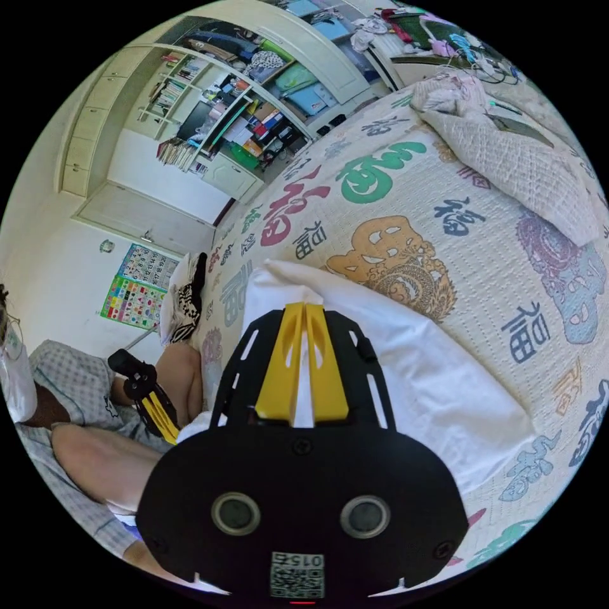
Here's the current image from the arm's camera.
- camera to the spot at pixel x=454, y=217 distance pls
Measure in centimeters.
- 14.5 cm
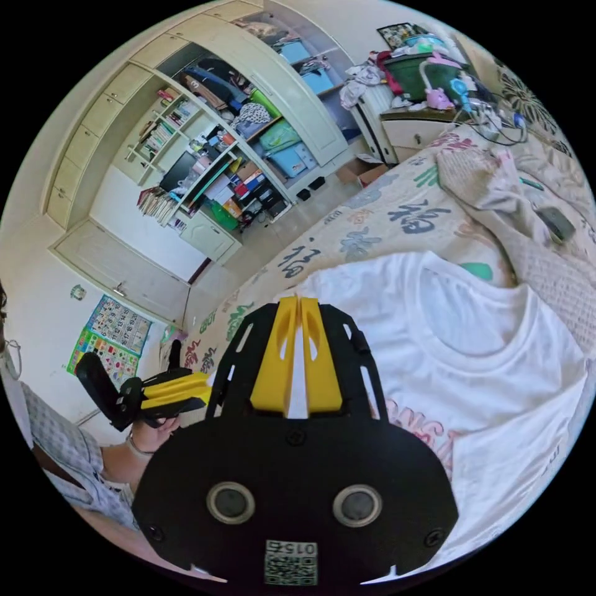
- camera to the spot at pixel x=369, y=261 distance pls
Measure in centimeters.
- 23.9 cm
